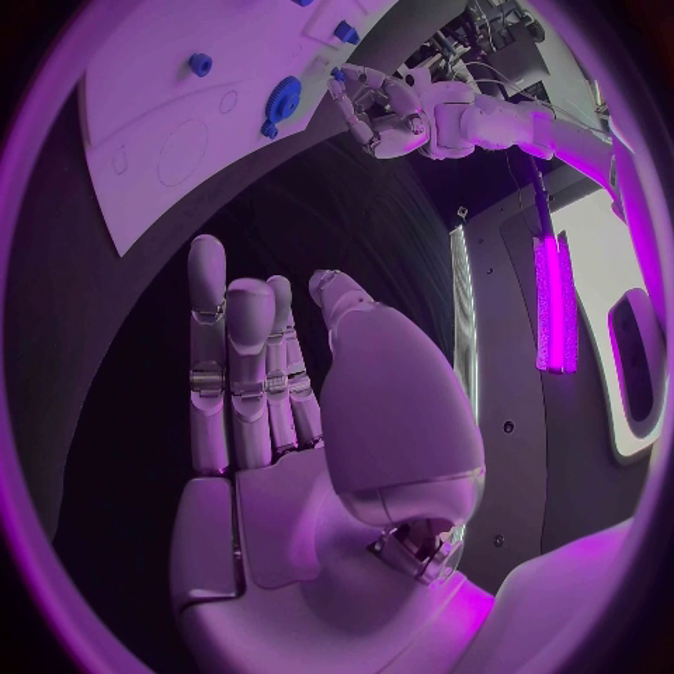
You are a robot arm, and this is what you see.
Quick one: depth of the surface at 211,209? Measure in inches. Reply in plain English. Close to 10.1 in.
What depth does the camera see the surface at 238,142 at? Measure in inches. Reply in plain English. 7.2 in.
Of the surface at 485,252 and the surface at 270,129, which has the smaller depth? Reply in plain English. The surface at 270,129 is closest.
